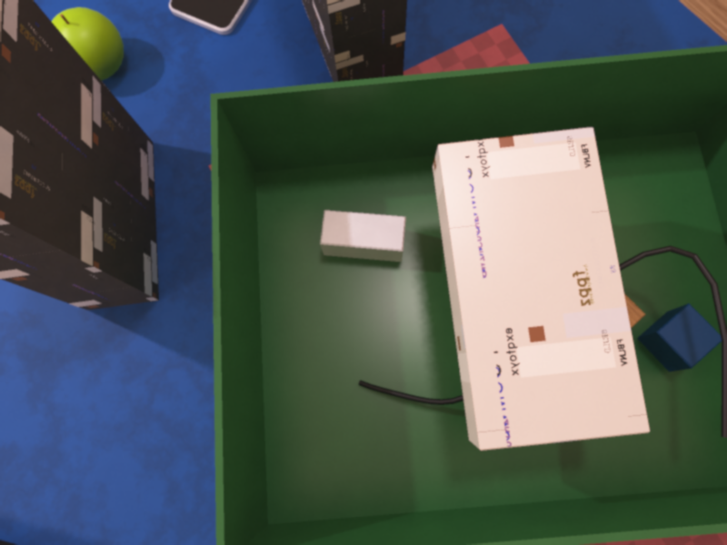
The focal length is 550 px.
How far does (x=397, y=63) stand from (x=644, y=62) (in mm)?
198

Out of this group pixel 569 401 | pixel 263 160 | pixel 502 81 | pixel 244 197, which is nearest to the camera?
pixel 569 401

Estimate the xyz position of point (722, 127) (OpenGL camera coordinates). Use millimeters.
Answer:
(293, 118, -449)

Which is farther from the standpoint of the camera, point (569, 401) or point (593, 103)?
point (593, 103)

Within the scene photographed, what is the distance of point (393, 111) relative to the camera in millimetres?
411

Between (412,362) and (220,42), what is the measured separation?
0.355 m

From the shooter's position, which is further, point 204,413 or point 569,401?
point 204,413

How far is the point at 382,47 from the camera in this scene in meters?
0.454

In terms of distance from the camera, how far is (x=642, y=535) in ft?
0.981

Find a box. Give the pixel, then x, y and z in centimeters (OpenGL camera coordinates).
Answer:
(536, 292), at (10.6, -1.2, -33.5)

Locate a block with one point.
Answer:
[363, 235]

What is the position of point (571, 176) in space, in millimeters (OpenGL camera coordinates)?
(131, 60, -347)

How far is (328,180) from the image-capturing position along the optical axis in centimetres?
48.6

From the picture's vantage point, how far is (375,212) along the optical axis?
18.77 inches

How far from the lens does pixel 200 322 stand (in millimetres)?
462

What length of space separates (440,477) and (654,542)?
0.534ft

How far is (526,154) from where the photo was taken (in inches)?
13.77

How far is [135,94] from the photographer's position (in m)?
0.520

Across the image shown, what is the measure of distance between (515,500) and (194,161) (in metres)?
0.392

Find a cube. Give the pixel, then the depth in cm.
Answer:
(680, 338), 40.6 cm
